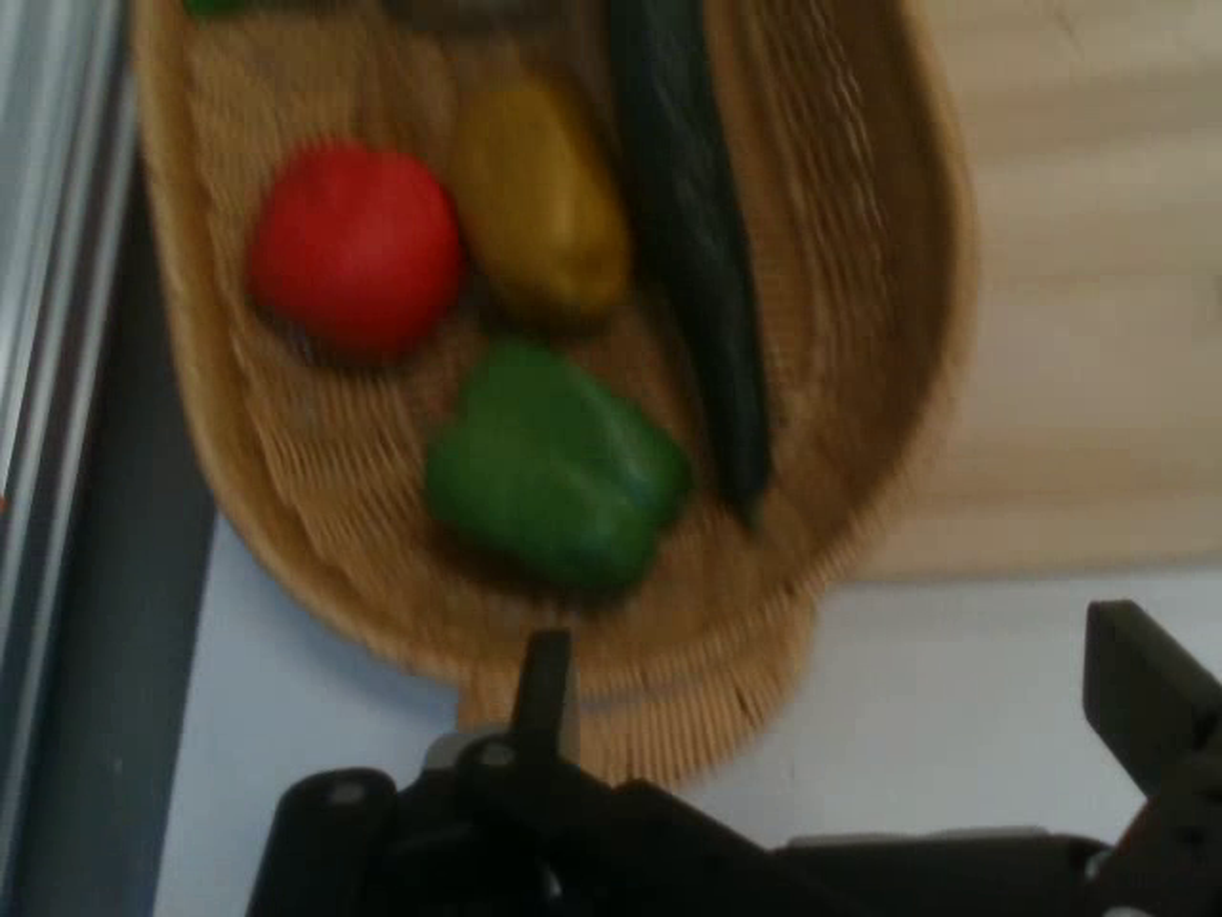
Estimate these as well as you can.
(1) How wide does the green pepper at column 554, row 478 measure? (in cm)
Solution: I'd say 8.2 centimetres.
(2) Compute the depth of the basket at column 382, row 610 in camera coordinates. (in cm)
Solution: Looks like 40.3 centimetres.
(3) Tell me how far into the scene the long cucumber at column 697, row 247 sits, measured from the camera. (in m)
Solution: The long cucumber at column 697, row 247 sits about 0.385 metres away.
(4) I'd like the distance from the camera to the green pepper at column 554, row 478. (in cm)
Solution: That's 37.4 centimetres.
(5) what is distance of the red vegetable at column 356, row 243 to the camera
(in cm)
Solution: Somewhere near 39.5 centimetres.
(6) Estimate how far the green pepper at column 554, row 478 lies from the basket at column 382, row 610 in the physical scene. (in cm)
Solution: That's roughly 8.2 centimetres.
